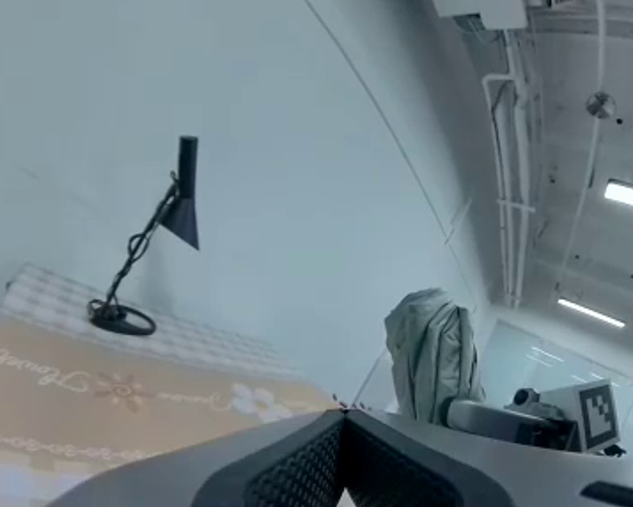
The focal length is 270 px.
The surface at 307,123 closer than 1.7 m to the lens? Write 1 for yes and 0 for no.
1
The surface at 568,236 closer than 1 m to the lens? Write 1 for yes and 0 for no.
0
The surface at 568,277 closer than 1 m to the lens? Write 1 for yes and 0 for no.
0
The surface at 371,70 closer than 0.9 m to the lens? Write 1 for yes and 0 for no.
0
The surface at 401,226 closer than 1.2 m to the lens? Write 1 for yes and 0 for no.
0
